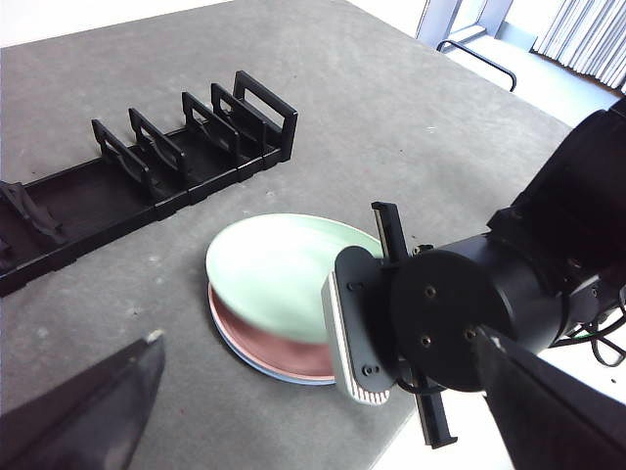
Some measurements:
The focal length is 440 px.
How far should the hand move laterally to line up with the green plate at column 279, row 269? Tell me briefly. 4.6 centimeters to the left or so.
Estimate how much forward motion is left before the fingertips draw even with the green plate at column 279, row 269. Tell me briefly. Roughly 33.3 centimeters ahead of the tips.
